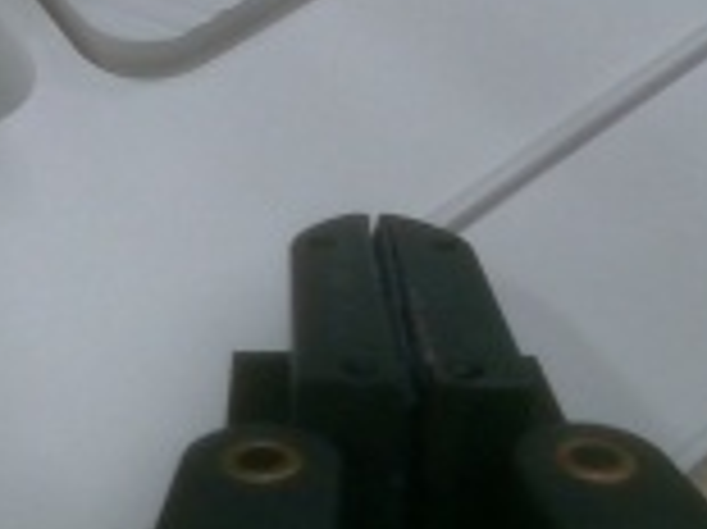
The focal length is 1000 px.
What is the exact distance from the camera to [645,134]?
0.131m

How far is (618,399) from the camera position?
0.383ft

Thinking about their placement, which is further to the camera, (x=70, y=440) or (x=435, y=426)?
(x=70, y=440)

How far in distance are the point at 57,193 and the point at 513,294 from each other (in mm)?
57

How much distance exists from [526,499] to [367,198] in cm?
6.3

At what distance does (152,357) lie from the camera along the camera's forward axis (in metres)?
0.114

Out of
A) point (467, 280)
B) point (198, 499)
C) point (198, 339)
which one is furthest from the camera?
point (198, 339)

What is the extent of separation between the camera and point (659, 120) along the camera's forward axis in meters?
0.132

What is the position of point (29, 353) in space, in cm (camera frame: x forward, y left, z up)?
(11.3, 3.8, -1.0)

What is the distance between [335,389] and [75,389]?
47mm

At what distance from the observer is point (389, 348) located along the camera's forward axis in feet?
0.263

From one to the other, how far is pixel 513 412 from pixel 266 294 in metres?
0.047

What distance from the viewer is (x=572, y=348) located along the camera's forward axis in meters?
0.118

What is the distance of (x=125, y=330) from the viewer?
0.377 ft

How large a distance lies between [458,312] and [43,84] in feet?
0.236

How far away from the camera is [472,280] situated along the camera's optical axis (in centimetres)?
9.0

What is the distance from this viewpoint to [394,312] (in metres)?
0.088

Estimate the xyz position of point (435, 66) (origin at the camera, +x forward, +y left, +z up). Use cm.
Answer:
(13.4, -1.1, 2.7)

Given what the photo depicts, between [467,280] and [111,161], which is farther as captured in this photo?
[111,161]

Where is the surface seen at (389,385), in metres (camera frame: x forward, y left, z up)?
(0.076, -0.003, -0.009)

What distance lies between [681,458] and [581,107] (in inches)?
1.83

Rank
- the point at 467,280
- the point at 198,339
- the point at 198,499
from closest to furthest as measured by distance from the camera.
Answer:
the point at 198,499, the point at 467,280, the point at 198,339

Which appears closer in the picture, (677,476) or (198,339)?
(677,476)
